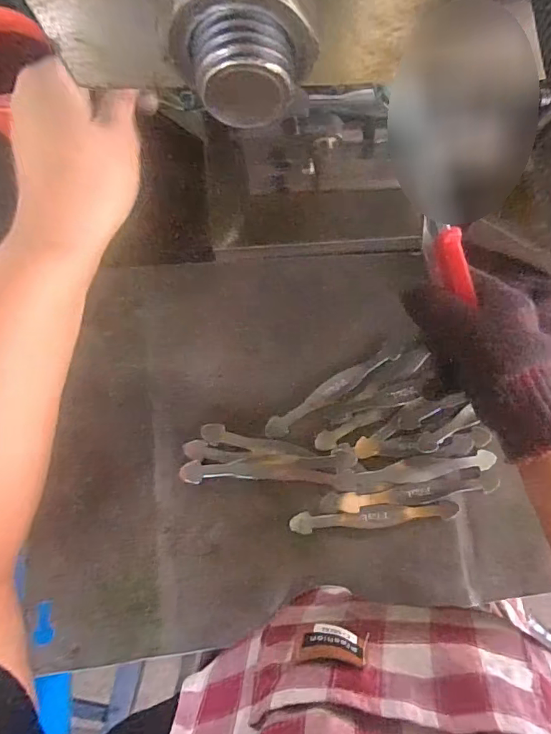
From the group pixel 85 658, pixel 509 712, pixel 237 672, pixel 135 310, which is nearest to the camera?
pixel 509 712

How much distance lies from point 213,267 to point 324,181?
5.05 inches

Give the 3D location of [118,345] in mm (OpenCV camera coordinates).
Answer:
(-127, -16, 437)

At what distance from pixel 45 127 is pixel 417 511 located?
1.195ft

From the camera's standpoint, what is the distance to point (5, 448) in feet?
0.924

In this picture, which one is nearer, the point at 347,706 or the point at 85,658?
the point at 347,706

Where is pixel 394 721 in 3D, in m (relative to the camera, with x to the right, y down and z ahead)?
(0.057, 0.168, 0.207)

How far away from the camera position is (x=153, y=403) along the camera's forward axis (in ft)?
1.423

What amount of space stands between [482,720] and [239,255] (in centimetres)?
39.8

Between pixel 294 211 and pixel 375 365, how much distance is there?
0.528 feet

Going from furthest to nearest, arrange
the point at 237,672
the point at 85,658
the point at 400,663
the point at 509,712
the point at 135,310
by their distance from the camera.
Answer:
1. the point at 135,310
2. the point at 85,658
3. the point at 237,672
4. the point at 400,663
5. the point at 509,712

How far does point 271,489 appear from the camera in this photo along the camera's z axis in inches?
15.95

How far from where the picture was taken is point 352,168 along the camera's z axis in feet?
1.396

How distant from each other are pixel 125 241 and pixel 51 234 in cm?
17.6

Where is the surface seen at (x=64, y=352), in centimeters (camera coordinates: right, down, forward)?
(-11.6, -0.7, 29.9)

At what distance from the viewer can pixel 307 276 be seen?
0.465 meters

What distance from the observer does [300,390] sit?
1.486 ft

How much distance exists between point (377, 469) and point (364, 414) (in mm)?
51

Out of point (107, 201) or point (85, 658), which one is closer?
point (107, 201)

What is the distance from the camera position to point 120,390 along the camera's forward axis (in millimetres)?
430

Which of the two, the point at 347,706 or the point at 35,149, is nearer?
the point at 347,706

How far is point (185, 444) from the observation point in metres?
0.429

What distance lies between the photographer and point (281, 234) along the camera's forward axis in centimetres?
46.2
